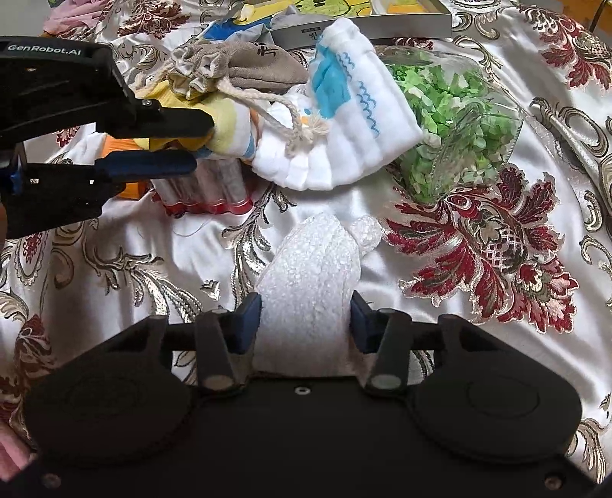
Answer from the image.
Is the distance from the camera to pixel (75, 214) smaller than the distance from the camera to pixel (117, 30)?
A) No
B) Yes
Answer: B
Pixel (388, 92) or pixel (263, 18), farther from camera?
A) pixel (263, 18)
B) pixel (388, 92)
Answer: A
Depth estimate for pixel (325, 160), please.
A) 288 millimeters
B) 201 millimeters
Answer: B
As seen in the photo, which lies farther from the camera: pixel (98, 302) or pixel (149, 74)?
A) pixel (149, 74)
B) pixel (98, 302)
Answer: A
